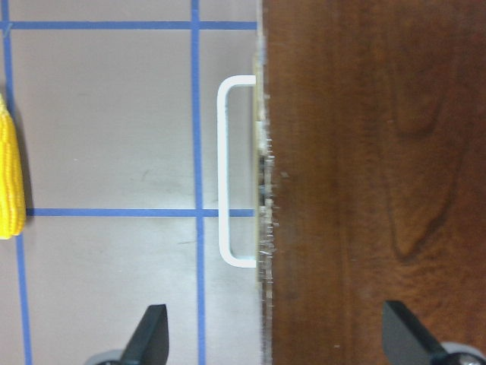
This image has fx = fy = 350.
Compute the distance between the fingertips and the white bent metal handle. about 200 mm
